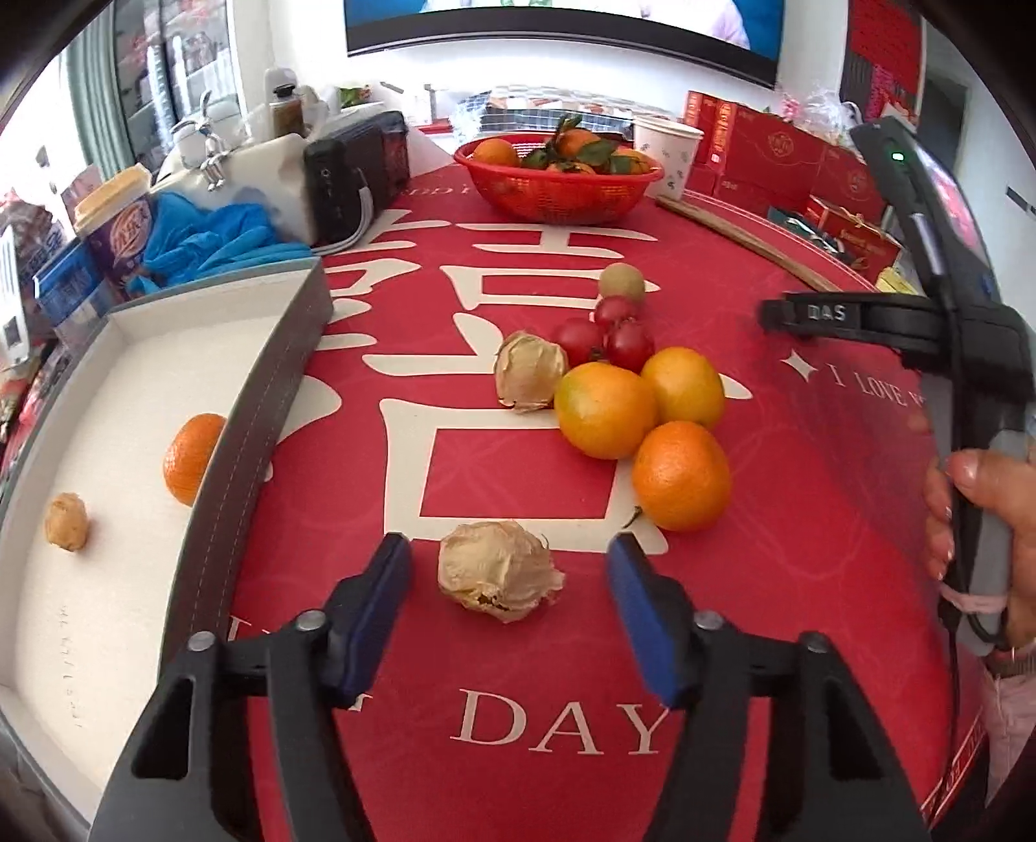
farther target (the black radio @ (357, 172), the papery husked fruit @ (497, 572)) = black radio
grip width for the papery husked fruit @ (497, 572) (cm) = 3.3
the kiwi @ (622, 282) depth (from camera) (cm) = 18.6
